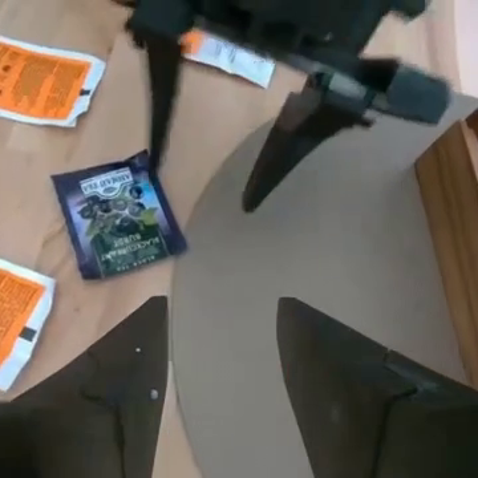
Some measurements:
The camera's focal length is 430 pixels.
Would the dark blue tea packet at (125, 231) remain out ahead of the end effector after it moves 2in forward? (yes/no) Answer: yes
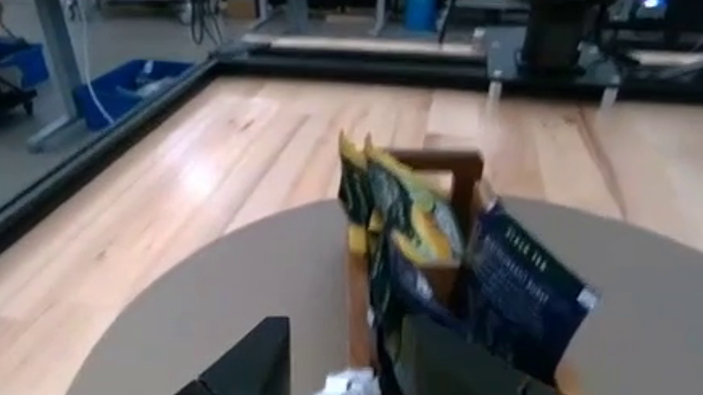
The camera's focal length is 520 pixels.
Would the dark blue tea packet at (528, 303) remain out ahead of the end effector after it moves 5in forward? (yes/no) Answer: no
